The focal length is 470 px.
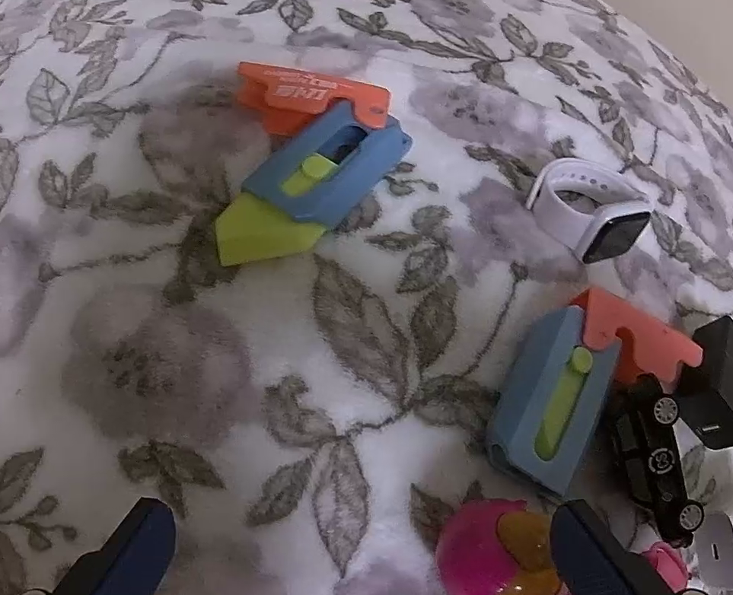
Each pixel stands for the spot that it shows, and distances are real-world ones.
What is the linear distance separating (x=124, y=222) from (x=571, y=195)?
0.206 m

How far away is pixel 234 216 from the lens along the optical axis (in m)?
0.163

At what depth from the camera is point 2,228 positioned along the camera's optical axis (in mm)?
159

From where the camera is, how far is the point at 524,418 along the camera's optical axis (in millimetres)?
148

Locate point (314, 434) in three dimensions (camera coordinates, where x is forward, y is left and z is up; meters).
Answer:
(0.151, 0.017, -0.046)

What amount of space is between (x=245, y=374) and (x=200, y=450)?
30mm

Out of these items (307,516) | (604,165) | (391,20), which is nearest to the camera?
(307,516)

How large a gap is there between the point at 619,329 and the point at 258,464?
147 millimetres

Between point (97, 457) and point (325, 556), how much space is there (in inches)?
3.35

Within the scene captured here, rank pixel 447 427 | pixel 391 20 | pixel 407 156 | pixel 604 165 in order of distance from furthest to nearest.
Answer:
pixel 391 20
pixel 604 165
pixel 407 156
pixel 447 427

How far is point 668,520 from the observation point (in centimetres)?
13.4

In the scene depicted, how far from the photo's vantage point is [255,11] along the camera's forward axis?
0.239 metres

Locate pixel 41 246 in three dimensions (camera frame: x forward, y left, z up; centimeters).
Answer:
(15.9, 13.3, 2.7)

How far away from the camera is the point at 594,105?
0.839ft

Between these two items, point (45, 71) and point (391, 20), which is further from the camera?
point (391, 20)

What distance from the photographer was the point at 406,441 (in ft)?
0.509

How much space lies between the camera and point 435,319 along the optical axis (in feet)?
0.576

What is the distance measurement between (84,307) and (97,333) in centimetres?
1.3

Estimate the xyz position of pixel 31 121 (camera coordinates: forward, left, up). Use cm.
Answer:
(18.4, 17.0, 10.0)

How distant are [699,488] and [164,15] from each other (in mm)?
388

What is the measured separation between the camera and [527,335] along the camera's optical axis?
0.180m

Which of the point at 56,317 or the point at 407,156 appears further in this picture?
the point at 407,156

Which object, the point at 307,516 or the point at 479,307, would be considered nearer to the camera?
the point at 307,516
